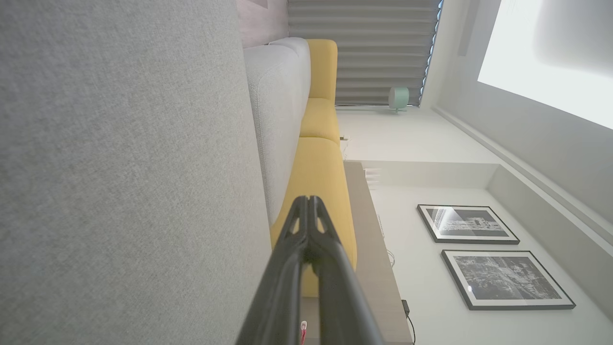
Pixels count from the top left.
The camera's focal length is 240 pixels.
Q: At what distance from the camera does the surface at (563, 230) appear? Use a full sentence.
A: As far as I can tell, the surface at (563, 230) is 136.3cm from the camera.
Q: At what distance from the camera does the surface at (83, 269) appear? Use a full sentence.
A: As far as I can tell, the surface at (83, 269) is 13.1cm from the camera.
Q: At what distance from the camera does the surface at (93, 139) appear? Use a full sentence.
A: As far as I can tell, the surface at (93, 139) is 13.3cm from the camera.
